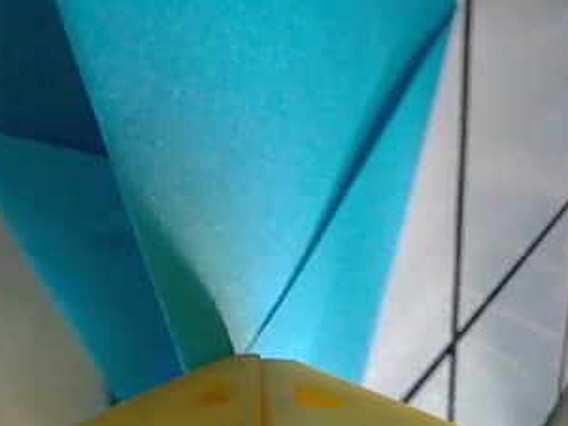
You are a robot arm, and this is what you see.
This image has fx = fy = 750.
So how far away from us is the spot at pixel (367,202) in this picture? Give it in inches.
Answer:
~5.4in
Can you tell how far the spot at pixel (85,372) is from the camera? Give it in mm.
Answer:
~95mm
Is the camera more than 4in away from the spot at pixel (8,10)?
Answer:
No
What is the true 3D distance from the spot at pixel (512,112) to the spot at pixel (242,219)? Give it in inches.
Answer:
~4.5in
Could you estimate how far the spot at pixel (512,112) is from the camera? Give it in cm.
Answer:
~19.0cm
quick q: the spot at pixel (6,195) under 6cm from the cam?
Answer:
No
